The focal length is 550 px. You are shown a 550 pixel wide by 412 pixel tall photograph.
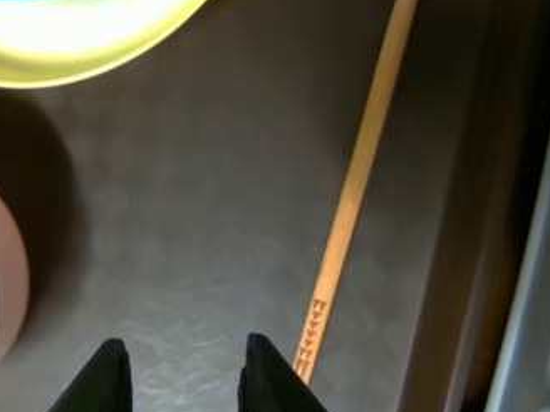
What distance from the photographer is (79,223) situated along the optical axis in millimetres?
210

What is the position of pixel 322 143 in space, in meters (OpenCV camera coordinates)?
(0.016, -0.023, 0.200)

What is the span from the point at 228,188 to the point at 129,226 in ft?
0.138

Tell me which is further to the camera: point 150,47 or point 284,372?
point 150,47

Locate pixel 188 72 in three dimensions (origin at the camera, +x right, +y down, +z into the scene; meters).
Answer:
(-0.033, -0.051, 0.203)

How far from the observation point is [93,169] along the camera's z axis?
0.208 m

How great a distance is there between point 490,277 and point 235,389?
0.096 m

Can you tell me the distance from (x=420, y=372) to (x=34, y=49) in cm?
18.7

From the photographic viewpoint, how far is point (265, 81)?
0.659 feet

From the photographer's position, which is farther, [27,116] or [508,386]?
[27,116]

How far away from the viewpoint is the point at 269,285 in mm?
204

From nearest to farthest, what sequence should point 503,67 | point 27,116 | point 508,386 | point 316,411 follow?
point 316,411 < point 508,386 < point 503,67 < point 27,116

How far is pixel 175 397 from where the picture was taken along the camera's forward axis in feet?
0.689

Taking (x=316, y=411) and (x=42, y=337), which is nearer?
(x=316, y=411)

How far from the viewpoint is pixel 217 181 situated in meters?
0.204

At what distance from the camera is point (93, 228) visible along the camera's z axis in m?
0.210

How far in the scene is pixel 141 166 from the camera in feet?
0.678

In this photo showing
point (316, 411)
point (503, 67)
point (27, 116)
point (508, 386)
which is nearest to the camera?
point (316, 411)

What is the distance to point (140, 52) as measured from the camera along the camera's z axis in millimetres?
190

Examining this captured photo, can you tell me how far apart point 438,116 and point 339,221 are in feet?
0.159

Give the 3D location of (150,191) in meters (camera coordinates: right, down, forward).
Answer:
(-0.049, -0.006, 0.207)

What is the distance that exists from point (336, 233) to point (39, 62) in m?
0.131

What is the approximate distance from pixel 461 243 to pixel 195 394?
11.0cm
